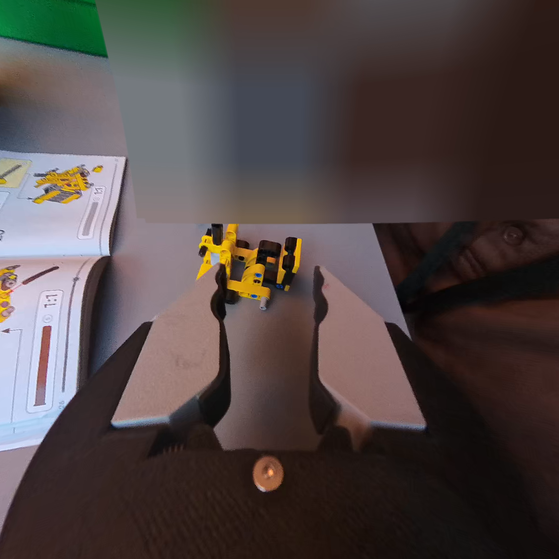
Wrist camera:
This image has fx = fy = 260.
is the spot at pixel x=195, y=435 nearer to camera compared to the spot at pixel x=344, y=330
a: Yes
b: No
a
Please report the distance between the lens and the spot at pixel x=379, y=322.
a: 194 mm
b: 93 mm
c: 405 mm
b
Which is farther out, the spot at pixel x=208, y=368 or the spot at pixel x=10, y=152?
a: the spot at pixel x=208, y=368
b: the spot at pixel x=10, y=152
b
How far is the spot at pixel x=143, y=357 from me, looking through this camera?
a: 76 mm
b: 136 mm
a
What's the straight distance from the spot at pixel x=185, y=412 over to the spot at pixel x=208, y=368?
14 mm
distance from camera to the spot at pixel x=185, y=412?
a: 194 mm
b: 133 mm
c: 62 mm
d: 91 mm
c
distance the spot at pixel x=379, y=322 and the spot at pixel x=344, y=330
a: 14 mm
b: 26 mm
a
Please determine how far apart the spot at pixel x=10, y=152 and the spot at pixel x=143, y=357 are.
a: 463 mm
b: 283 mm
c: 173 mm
b
